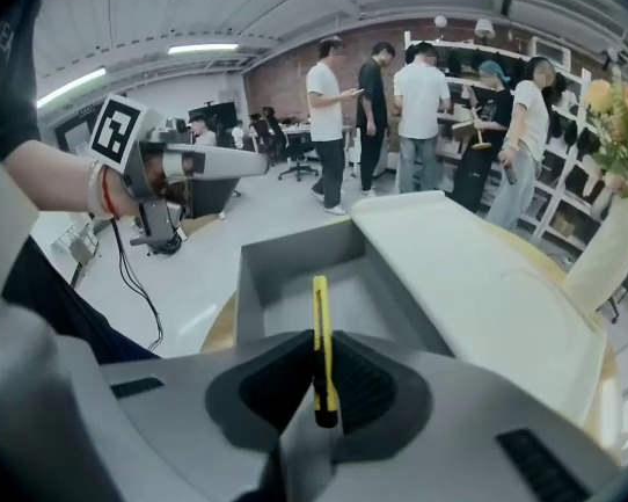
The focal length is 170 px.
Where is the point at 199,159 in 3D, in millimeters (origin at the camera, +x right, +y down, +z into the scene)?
(-120, -93, 151)

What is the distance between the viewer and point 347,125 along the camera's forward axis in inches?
105.19

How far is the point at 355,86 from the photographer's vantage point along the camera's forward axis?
7.310ft

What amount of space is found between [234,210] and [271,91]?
3.702 meters

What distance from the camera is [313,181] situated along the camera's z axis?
2.742m

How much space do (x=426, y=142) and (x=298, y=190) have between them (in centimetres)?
177.6

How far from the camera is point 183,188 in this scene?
198mm

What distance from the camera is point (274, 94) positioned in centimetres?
343.0

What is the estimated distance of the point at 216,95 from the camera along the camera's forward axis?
342.4 centimetres

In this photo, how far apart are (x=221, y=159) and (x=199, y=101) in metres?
5.603

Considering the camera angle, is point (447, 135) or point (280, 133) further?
point (280, 133)

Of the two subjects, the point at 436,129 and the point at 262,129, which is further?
the point at 262,129

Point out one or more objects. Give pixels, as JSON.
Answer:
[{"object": "utility knife", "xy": [320, 306]}]

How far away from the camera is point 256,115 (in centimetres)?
303.3

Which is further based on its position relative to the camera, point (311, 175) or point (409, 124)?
point (311, 175)

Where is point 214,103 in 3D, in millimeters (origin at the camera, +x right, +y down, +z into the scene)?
(-2750, -3912, 3496)

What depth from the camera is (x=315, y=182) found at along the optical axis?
2.688 meters

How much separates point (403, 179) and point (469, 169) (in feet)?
2.290
